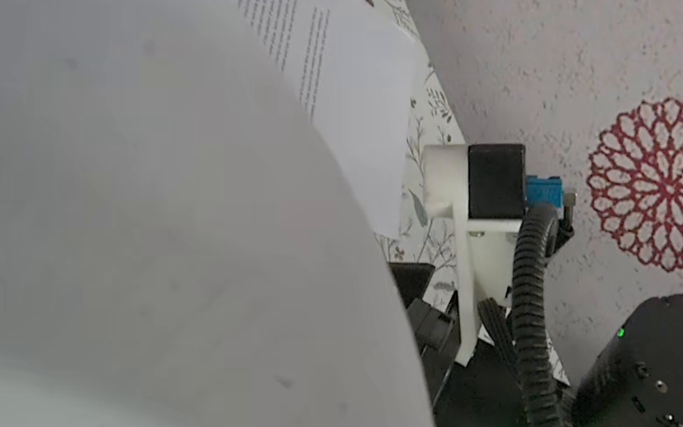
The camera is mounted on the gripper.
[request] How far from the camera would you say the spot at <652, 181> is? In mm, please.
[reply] Roughly 554 mm.
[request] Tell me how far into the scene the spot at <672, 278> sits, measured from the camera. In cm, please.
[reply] Looks like 57 cm.
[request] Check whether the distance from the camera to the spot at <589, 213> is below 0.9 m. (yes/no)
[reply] Yes.
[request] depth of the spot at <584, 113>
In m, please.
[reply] Maybe 0.58 m.
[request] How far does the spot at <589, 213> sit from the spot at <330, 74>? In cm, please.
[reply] Estimated: 31 cm.
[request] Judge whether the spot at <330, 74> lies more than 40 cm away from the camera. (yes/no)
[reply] Yes.
